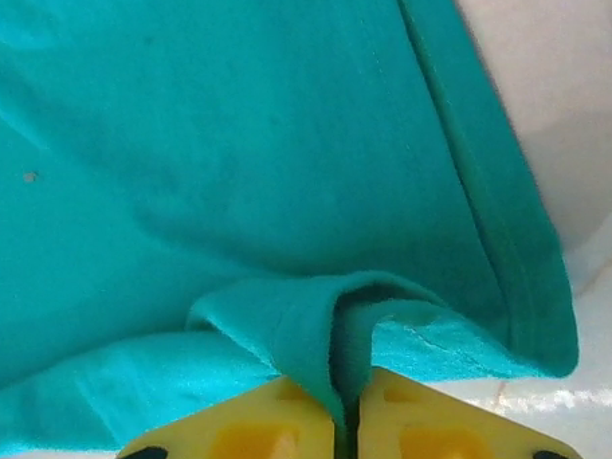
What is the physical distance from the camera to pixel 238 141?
6.97 inches

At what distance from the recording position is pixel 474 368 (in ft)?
0.49

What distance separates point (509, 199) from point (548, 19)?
44 millimetres

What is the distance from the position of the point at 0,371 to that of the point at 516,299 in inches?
11.66

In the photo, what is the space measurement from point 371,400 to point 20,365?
28.4cm

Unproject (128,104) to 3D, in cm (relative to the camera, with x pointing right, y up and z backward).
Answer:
(-6.7, 4.7, -20.0)

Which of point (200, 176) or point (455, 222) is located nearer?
point (455, 222)

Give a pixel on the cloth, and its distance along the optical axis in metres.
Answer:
(185, 82), 0.182 metres

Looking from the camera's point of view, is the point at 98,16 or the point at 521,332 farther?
the point at 98,16

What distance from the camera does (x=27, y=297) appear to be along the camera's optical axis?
0.28 m

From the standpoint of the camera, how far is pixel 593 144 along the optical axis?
118 millimetres

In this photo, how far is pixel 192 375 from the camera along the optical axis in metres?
0.20

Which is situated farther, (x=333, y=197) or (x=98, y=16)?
(x=98, y=16)

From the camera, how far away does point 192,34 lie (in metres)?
0.17

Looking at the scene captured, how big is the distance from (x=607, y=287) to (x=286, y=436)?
9.6 centimetres

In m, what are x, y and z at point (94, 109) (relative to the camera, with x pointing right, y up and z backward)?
(-0.083, 0.047, -0.211)

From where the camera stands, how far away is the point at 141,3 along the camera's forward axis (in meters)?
0.18

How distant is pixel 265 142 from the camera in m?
0.17
